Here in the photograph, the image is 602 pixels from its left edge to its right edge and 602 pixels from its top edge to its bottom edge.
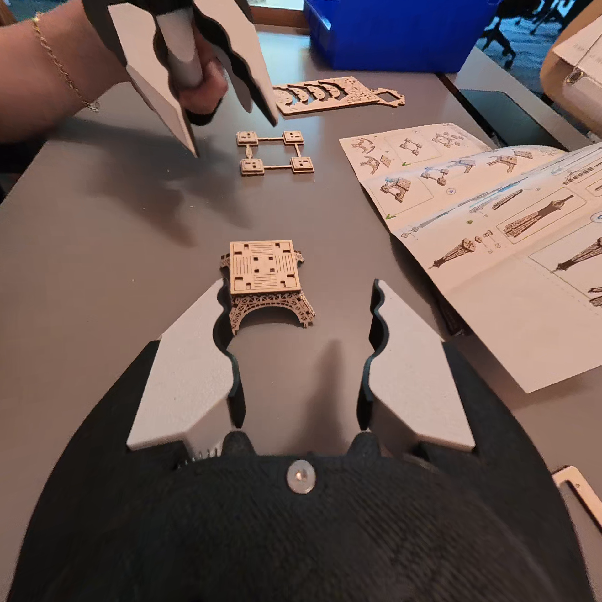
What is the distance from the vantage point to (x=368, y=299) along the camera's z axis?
21.5cm

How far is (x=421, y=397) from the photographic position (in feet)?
0.23

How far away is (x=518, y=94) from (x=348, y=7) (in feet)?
1.15

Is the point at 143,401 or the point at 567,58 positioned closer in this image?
the point at 143,401

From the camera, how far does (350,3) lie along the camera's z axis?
385 mm

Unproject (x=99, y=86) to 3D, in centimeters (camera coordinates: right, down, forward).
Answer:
(-21.5, -22.9, 26.9)

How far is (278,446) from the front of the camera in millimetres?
154

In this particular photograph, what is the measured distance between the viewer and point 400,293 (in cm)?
22.1

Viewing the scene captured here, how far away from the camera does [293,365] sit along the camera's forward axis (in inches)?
7.11

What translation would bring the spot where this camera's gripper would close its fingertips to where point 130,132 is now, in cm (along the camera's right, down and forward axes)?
(-20.8, -19.1, 15.5)

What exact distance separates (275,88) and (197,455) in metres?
0.50

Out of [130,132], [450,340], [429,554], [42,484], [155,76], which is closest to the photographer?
[429,554]

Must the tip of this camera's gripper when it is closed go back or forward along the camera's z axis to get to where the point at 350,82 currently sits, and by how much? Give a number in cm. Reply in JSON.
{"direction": "forward", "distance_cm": 27.3}

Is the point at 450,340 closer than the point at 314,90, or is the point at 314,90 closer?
the point at 450,340

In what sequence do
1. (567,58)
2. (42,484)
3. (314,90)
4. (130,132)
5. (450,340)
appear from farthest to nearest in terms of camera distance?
(314,90), (130,132), (567,58), (450,340), (42,484)

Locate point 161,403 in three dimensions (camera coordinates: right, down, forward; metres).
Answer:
(-0.037, 0.027, 0.067)

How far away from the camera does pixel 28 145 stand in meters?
0.32

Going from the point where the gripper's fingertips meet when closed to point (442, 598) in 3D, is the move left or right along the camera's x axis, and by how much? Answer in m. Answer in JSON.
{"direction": "right", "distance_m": 0.021}

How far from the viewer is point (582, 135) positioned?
0.41 meters

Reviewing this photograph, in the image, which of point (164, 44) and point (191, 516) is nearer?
point (191, 516)

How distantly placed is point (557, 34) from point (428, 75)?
544.0 cm

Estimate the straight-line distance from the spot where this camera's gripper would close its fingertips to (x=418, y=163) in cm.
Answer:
25.5

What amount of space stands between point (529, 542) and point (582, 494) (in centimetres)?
18.2

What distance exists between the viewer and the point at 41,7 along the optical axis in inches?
96.35

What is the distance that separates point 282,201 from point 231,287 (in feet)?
0.46

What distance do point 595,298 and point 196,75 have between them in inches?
13.08

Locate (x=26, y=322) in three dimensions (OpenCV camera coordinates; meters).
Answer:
(-0.195, 0.015, 0.179)
